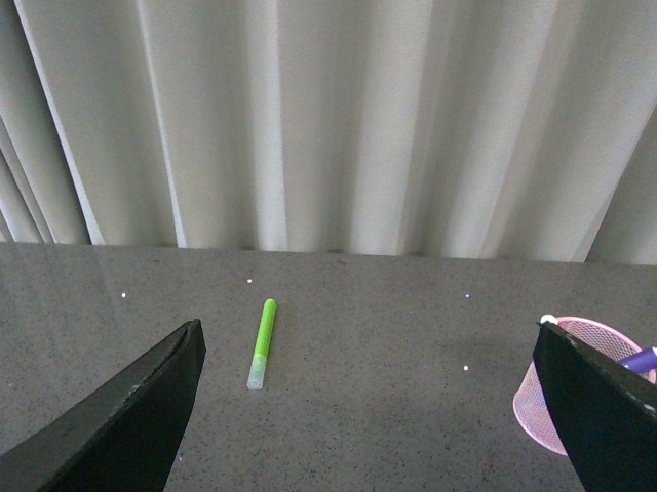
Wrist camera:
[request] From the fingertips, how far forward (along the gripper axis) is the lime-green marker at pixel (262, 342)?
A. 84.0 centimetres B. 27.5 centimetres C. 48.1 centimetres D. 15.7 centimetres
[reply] B
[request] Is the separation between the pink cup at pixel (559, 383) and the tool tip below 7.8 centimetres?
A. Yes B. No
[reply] A
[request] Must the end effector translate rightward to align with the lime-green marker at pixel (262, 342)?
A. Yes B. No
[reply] B
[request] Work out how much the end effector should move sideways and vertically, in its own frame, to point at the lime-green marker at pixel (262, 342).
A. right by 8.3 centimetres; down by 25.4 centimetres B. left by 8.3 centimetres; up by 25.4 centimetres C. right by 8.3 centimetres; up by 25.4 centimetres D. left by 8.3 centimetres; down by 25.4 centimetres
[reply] D
